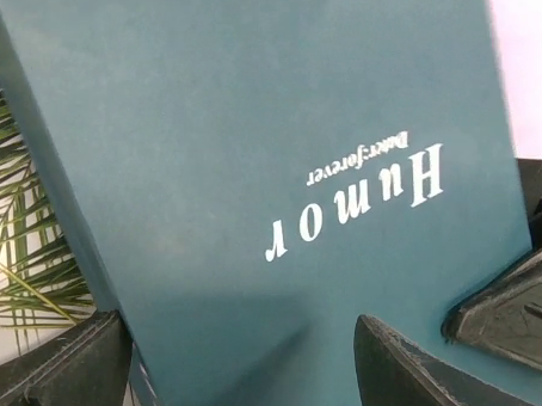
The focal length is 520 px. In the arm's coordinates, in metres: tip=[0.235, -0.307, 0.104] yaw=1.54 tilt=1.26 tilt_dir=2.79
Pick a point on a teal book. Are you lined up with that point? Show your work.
Teal book: at (263, 117)
Where the gripper would land if lowered vertically: (229, 325)
Offset right in the image ≈ -0.004 m
Offset up in the image ≈ 0.059 m
Image right, in the arm's axes = (cos(yaw), sin(yaw)) = (cos(1.54), sin(1.54)) = (0.031, 1.000)
Image up, in the arm's axes = (-sin(yaw), cos(yaw)) = (-1.000, 0.031)
Move = offset right × image right + offset up × image up = -0.004 × (0.031, 1.000) + 0.059 × (-1.000, 0.031) = (-0.059, -0.002) m
New position = tip + move = (0.235, -0.307) + (-0.059, -0.002) = (0.176, -0.309) m
Length of the move = √((-0.059)² + (-0.002)²) = 0.059 m
Lined up (within 0.02 m)? 0.059 ≥ 0.02, so no
